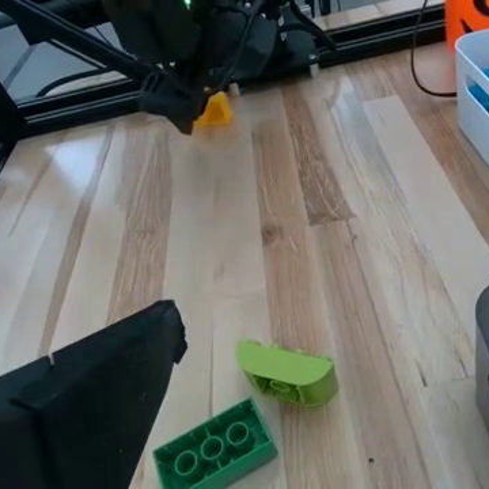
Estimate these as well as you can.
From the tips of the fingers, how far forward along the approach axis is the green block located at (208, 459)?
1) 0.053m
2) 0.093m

2)

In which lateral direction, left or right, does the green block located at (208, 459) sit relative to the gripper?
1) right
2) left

2)

